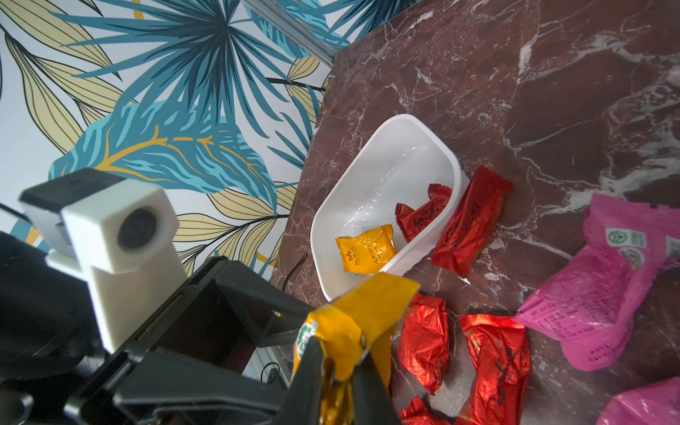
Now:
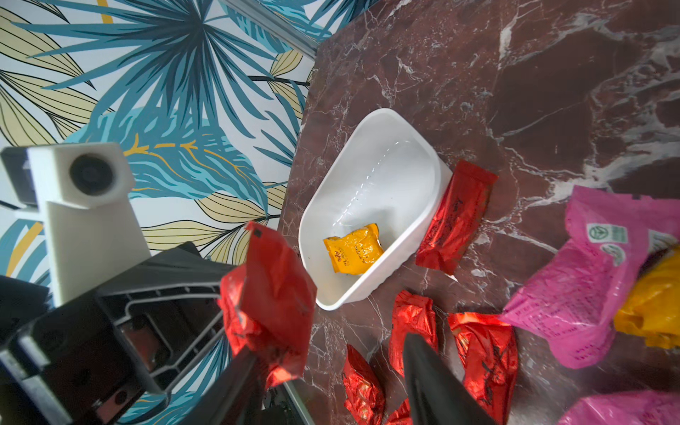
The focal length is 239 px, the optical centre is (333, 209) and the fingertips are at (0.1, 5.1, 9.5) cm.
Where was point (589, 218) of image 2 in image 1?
[609, 223]
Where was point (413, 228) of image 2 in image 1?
[429, 229]
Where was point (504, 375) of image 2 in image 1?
[517, 376]
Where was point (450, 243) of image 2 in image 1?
[465, 246]
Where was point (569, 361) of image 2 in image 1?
[582, 363]
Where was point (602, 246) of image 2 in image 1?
[621, 250]
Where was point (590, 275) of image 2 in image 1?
[606, 279]
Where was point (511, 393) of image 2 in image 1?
[523, 394]
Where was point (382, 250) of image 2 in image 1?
[395, 251]
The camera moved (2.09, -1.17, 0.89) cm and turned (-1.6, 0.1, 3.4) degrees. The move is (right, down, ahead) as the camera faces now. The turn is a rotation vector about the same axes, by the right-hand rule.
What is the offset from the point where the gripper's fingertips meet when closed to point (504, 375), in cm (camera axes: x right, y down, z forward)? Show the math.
Same point in image 1: (517, 376)
Lens distortion: small
Corrected for the turn = (517, 376) rotated by (1.6, -0.1, -3.4) degrees = (522, 355)
Shift in y = 355 - 375 = -20 px
Pixels from centre = 355 - 209 = 146 px
Depth = (focal length * move down - pixels from centre * move ahead) / shift = (239 * (-1.17) - 146 * 0.89) / (-20) = (-279.63 - 129.94) / (-20) = -409.57 / (-20) = 20.5 cm
Right of the camera: about 14.7 cm
Down from the camera: about 13.4 cm
From the fingertips = (right, down, depth) - fingertips = (14.7, 13.4, 20.5) - (0.1, 5.1, 9.5) = (14.6, 8.3, 11.0) cm
Would closing now pinch that exact spot? no
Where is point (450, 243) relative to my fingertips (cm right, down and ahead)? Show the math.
Same point in image 1: (465, 246)
Lens distortion: small
Corrected for the turn = (465, 246) rotated by (1.6, -0.1, -3.4) degrees = (466, 231)
Shift in x = 466 - 450 = 16 px
Pixels from centre = 466 - 333 = 133 px
Depth = (focal length * move right - pixels from centre * move ahead) / shift = (239 * 2.09 - 133 * 0.89) / 16 = (499.51 - 118.37) / 16 = 381.14 / 16 = 23.8 cm
Right of the camera: about 11.7 cm
Down from the camera: about 3.2 cm
From the fingertips = (right, down, depth) - fingertips = (11.7, 3.2, 23.8) - (0.1, 5.1, 9.5) = (11.6, -1.9, 14.3) cm
Would closing now pinch that exact spot? no
